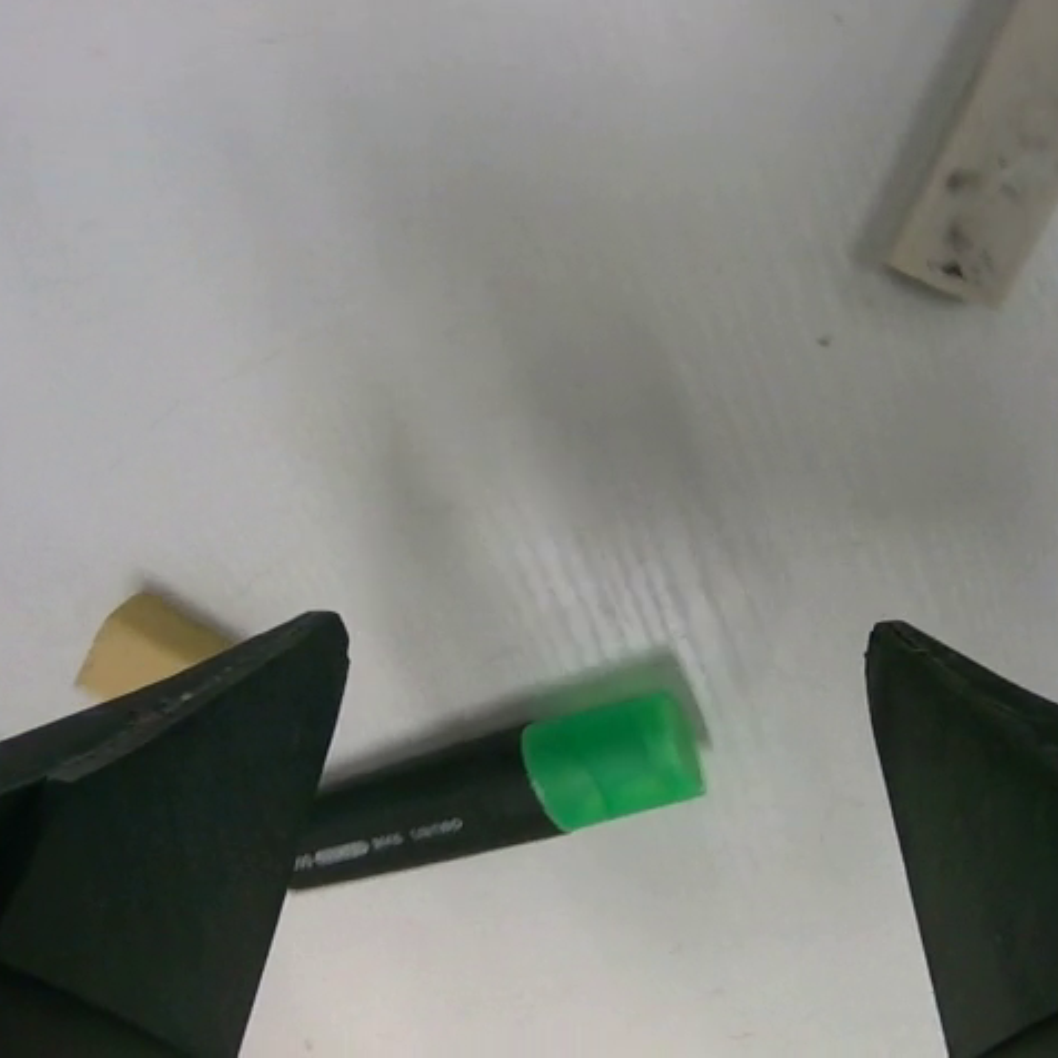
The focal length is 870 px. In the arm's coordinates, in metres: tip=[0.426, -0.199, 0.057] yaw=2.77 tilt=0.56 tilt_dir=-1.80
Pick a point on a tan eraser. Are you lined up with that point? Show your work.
Tan eraser: at (150, 641)
Spot straight below the gripper: (619, 577)
Gap right in the image ≈ -0.096 m
Gap up in the image ≈ -0.013 m
Image right, in the arm's axes = (cos(yaw), sin(yaw)) = (cos(2.77), sin(2.77)) = (-0.932, 0.363)
Image up, in the arm's axes = (-sin(yaw), cos(yaw)) = (-0.363, -0.932)
Move = gap right * image right + gap up * image up = -0.096 * (-0.932, 0.363) + (-0.013) * (-0.363, -0.932) = (0.094, -0.023) m
New position = tip + move = (0.426, -0.199) + (0.094, -0.023) = (0.520, -0.222) m
Distance to move = sqrt(0.094^2 + (-0.023)^2) = 0.097 m
Lined up (within 0.02 m)? 0.097 >= 0.02, so no
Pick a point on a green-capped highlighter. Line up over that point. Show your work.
Green-capped highlighter: at (605, 763)
Spot straight below the gripper: (619, 577)
Gap right in the image ≈ -0.001 m
Gap up in the image ≈ -0.035 m
Image right, in the arm's axes = (cos(yaw), sin(yaw)) = (cos(2.77), sin(2.77)) = (-0.932, 0.363)
Image up, in the arm's axes = (-sin(yaw), cos(yaw)) = (-0.363, -0.932)
Move = gap right * image right + gap up * image up = -0.001 * (-0.932, 0.363) + (-0.035) * (-0.363, -0.932) = (0.014, 0.032) m
New position = tip + move = (0.426, -0.199) + (0.014, 0.032) = (0.440, -0.167) m
Distance to move = sqrt(0.014^2 + 0.032^2) = 0.035 m
Lined up already (within 0.02 m)? 0.035 >= 0.02, so no
